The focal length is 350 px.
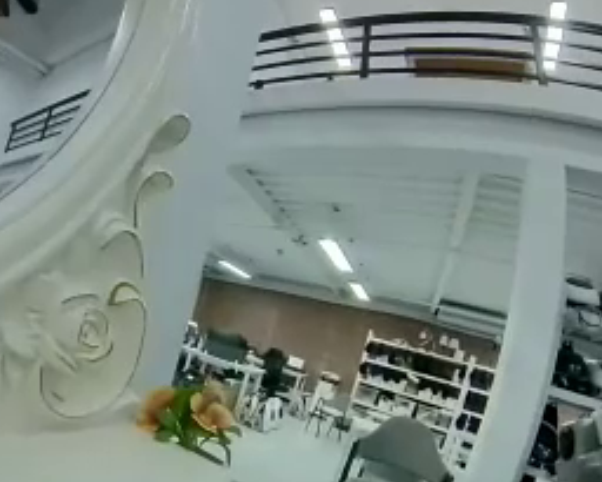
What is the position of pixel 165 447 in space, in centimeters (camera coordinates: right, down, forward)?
(-11.7, 19.6, 28.1)

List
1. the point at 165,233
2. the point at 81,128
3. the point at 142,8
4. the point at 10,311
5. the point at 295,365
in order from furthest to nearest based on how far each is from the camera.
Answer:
the point at 295,365, the point at 165,233, the point at 142,8, the point at 81,128, the point at 10,311

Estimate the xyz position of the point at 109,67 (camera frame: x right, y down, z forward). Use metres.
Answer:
(-0.154, -0.164, 0.279)

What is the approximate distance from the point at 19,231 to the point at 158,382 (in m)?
0.288

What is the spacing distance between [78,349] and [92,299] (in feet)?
0.141

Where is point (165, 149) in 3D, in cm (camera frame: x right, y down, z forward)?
(-12.1, -9.1, 32.3)

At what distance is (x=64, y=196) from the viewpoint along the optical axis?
21.1 centimetres

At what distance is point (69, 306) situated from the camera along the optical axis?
0.220 metres

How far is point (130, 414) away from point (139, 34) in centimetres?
37.9

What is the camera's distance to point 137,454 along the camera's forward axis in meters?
0.243

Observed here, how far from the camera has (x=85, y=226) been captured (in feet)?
0.770

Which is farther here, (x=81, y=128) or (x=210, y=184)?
(x=210, y=184)

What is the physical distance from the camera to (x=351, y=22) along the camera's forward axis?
305.0 centimetres

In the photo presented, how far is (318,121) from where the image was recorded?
2.652 meters

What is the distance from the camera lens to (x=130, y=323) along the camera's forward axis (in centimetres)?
29.1

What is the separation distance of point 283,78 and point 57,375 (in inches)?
128.62

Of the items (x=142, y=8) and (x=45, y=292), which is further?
(x=142, y=8)

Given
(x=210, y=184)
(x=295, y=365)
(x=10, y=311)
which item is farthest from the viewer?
(x=295, y=365)

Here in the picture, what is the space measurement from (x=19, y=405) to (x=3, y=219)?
0.473 ft

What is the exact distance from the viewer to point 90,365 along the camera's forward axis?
0.827 ft

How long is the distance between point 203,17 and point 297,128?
7.702ft

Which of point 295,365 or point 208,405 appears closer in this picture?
point 208,405

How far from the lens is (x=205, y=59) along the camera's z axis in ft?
1.376
